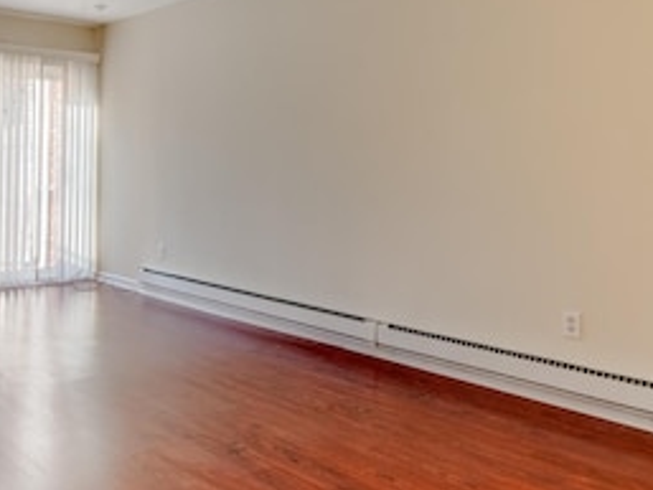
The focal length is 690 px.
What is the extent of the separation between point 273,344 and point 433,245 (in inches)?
48.0

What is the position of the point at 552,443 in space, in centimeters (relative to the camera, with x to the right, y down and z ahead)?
(89, 84, 335)

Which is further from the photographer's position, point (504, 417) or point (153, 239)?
point (153, 239)

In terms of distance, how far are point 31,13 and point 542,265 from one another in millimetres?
4592

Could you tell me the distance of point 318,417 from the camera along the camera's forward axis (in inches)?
132

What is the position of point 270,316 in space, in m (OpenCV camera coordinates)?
(-0.43, 0.50, 5.00)

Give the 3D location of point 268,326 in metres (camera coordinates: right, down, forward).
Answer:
(-0.46, 0.58, 5.07)

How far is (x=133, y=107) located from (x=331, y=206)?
8.03 ft

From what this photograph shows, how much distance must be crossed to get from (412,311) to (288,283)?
960mm

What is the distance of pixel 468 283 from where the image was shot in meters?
4.12

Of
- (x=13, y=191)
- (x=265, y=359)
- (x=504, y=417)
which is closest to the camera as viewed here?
(x=504, y=417)

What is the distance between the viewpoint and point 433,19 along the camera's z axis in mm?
4154

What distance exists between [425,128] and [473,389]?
57.6 inches

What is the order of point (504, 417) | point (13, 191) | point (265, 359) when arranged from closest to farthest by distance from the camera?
point (504, 417) → point (265, 359) → point (13, 191)

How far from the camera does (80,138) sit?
20.5ft

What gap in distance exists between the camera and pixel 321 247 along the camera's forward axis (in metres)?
4.73

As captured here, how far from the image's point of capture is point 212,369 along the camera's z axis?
3951 millimetres

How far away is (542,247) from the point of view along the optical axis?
3872 millimetres

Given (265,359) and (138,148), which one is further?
(138,148)

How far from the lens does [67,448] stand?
8.69 ft

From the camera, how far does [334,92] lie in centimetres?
461

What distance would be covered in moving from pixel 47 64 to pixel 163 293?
2406mm

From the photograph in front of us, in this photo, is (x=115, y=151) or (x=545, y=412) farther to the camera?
(x=115, y=151)
